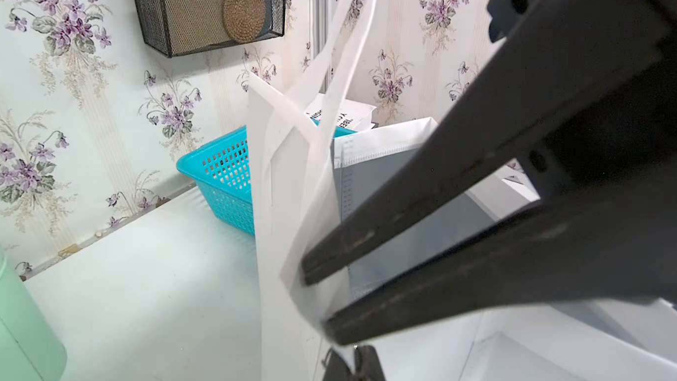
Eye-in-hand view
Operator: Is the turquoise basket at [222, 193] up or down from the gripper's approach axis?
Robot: down
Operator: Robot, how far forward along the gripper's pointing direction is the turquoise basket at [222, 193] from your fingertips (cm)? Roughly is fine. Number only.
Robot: 36
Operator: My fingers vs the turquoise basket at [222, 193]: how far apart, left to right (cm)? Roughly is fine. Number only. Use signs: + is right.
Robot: -20
